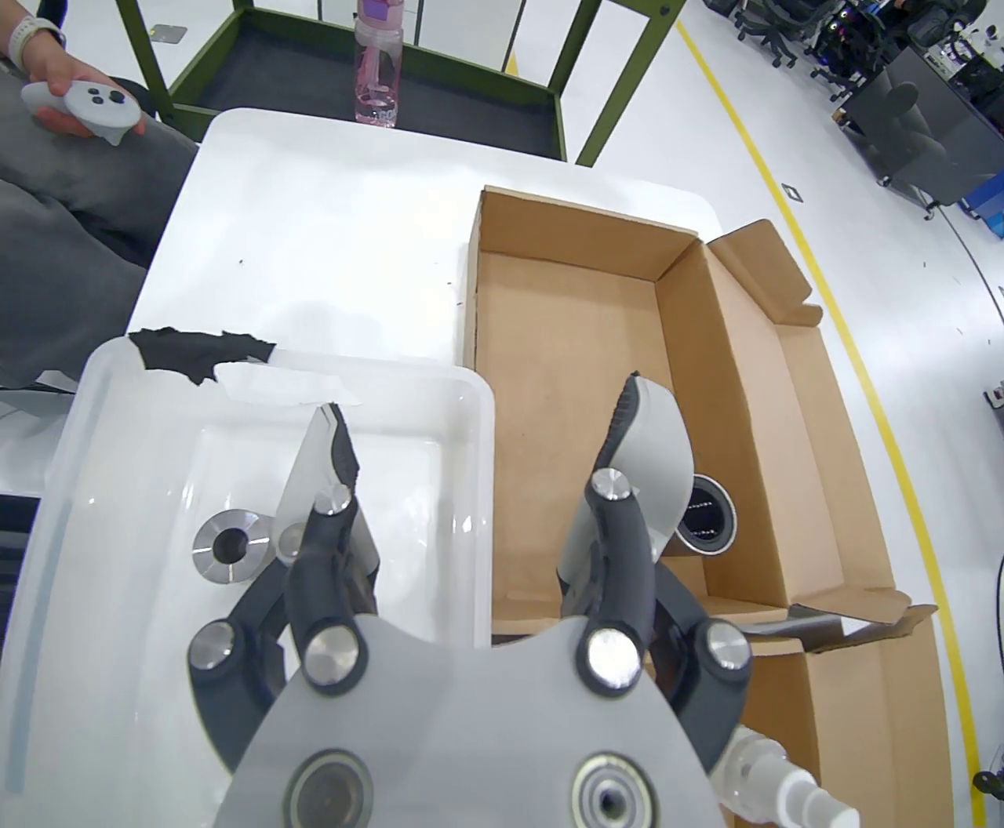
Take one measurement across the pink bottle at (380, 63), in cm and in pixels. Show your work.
Physical span ~ 7.4 cm
Edge pixels: (355, 62), (402, 64)
Apparent span = sqrt((402 - 355)**2 + (64 - 62)**2) = 47 px
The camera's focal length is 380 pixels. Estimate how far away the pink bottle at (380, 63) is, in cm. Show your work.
Distance = focal length * physical span / apparent span = 380 * 7.4 / 47 = 59.8 cm
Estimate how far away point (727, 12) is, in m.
2.873
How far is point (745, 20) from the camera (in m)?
2.752
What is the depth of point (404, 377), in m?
0.208
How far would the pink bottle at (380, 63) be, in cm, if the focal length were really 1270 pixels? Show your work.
Distance = focal length * physical span / apparent span = 1270 * 7.4 / 47 = 200.0 cm
